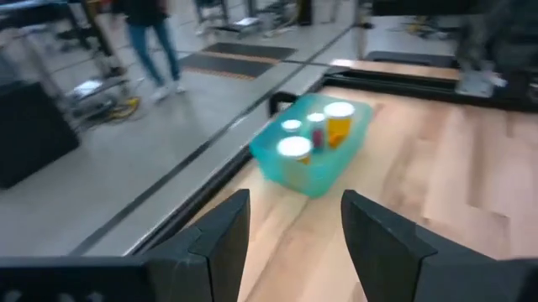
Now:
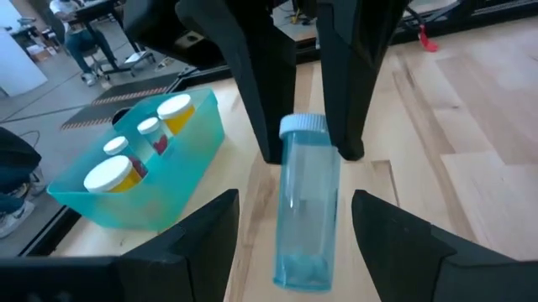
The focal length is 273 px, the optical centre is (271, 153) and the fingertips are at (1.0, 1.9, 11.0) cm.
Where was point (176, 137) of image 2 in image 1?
[344, 139]
